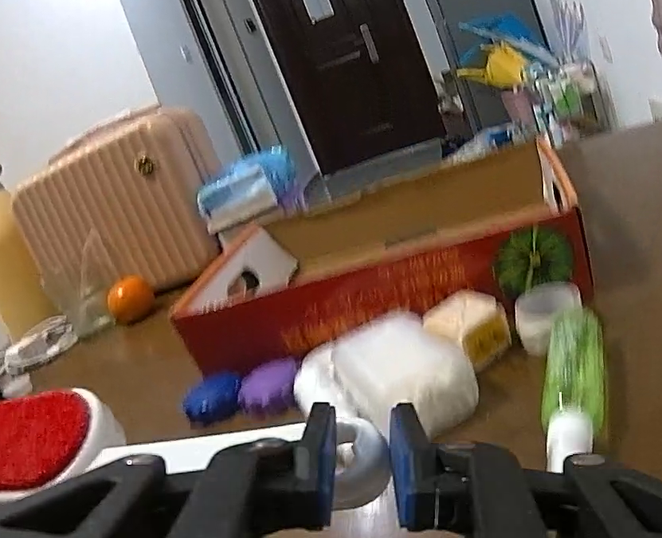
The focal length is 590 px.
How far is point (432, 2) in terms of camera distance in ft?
9.899

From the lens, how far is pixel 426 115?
16.274 feet

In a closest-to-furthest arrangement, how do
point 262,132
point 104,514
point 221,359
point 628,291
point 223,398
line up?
point 104,514
point 628,291
point 223,398
point 221,359
point 262,132

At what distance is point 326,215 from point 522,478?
58.5 cm

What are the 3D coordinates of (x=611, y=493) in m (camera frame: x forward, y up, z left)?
(0.075, -0.033, -0.040)

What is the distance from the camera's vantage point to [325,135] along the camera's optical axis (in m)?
5.157

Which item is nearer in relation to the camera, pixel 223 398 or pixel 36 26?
pixel 223 398

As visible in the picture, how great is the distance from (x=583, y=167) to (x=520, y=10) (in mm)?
2682

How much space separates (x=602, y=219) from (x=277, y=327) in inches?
12.20

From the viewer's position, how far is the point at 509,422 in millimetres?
314

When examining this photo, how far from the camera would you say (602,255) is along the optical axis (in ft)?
1.462

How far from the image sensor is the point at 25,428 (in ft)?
0.686

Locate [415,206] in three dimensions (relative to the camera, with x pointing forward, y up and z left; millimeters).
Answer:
(630, 68, -90)

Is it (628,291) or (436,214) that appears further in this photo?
(436,214)

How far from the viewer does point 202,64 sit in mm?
3648

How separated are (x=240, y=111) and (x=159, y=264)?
3.588 meters

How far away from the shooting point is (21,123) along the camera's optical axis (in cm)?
309.5

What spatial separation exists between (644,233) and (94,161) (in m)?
0.681

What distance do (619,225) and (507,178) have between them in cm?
14.2

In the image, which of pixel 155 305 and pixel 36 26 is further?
pixel 36 26

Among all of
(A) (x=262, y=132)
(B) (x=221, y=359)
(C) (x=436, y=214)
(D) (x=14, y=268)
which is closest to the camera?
(B) (x=221, y=359)

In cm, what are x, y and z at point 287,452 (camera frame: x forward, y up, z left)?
(10.0, -3.2, 0.8)

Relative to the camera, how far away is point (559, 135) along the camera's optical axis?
212.9 centimetres
